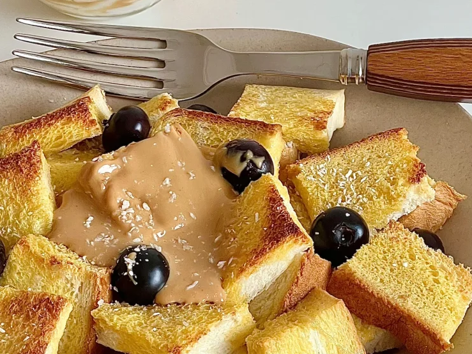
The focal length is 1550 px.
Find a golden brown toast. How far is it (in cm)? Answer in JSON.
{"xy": [173, 333], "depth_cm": 43.4}
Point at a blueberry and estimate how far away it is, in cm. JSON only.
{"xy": [339, 234], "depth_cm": 47.0}
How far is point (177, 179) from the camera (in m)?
0.478
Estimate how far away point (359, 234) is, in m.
0.472
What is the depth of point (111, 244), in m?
0.463
